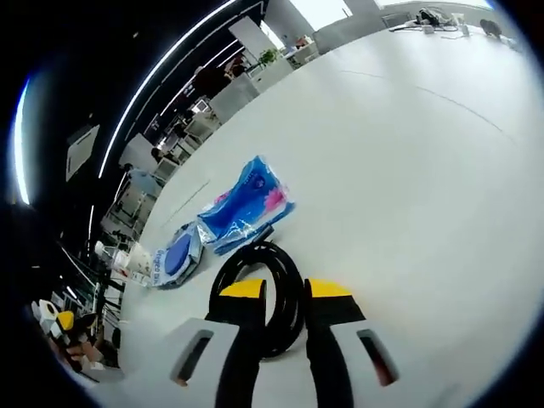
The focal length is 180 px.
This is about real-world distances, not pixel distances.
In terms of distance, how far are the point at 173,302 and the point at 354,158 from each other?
0.340m

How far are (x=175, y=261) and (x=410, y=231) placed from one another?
34.1 cm

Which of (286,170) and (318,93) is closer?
(286,170)

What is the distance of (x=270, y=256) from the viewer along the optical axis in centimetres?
14.5

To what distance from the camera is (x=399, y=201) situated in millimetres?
120

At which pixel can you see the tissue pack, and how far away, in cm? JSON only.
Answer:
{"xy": [247, 201], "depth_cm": 23.1}

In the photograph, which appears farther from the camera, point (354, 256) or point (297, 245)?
point (297, 245)

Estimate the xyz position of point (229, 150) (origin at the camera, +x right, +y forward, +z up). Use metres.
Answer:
(-0.144, 0.479, 0.137)

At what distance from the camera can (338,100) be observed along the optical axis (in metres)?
0.275

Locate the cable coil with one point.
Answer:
(256, 250)

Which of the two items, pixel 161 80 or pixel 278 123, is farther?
pixel 161 80

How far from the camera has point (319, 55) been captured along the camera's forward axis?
2.080m

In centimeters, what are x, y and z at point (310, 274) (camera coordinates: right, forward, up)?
(2.4, 13.5, -6.1)

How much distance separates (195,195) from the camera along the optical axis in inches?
17.32

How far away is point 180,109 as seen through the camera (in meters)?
2.717

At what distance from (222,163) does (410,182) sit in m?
0.424

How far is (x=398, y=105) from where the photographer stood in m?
0.177

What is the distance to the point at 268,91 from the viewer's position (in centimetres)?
75.1

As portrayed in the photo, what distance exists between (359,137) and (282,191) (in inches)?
4.48
